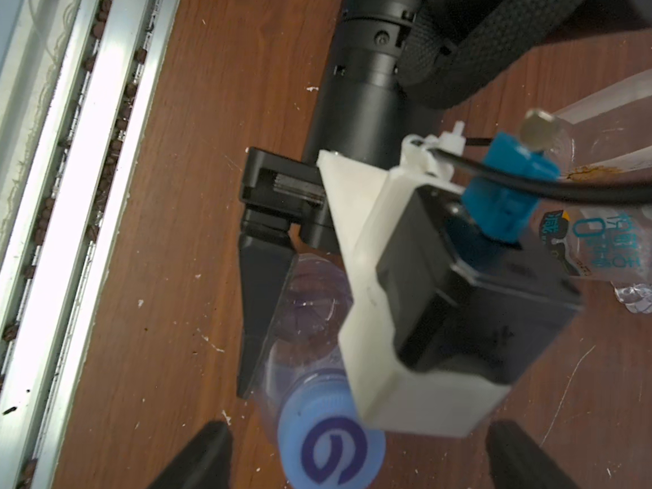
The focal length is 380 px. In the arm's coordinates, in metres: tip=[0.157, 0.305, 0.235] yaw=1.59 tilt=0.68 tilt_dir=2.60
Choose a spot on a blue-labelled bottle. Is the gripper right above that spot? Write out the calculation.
Blue-labelled bottle: at (331, 454)
Going straight down, the gripper lands at: (306, 397)
Gap right in the picture: about 0.007 m
Gap up in the picture: about -0.016 m
Picture right, in the arm's axes = (cos(yaw), sin(yaw)) = (cos(1.59), sin(1.59)) = (-0.019, 1.000)
Picture up, in the arm's axes = (-sin(yaw), cos(yaw)) = (-1.000, -0.019)
Move = gap right * picture right + gap up * picture up = 0.007 * (-0.019, 1.000) + (-0.016) * (-1.000, -0.019) = (0.016, 0.007) m
New position = tip + move = (0.157, 0.305) + (0.016, 0.007) = (0.173, 0.312) m
Length of the move = sqrt(0.016^2 + 0.007^2) = 0.017 m
Lined up (within 0.02 m)? 0.017 < 0.02, so yes
